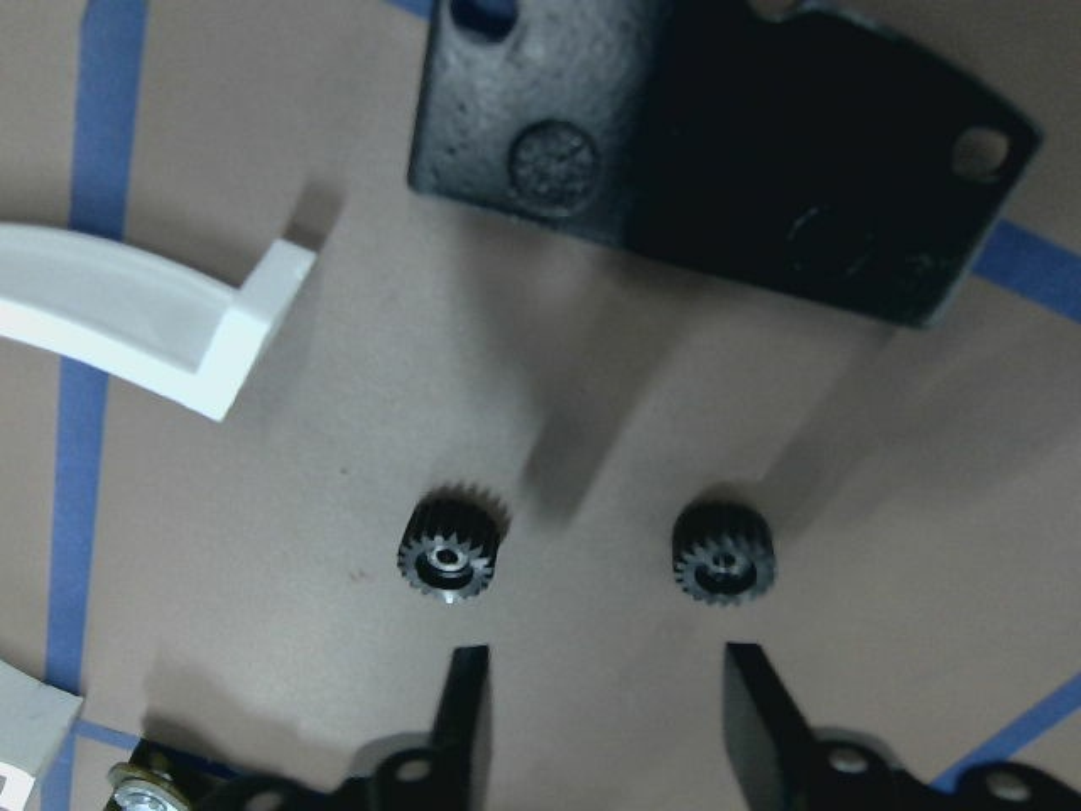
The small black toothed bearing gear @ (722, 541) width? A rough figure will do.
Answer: 2 centimeters
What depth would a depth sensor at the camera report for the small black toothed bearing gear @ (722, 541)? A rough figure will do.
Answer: 16 centimeters
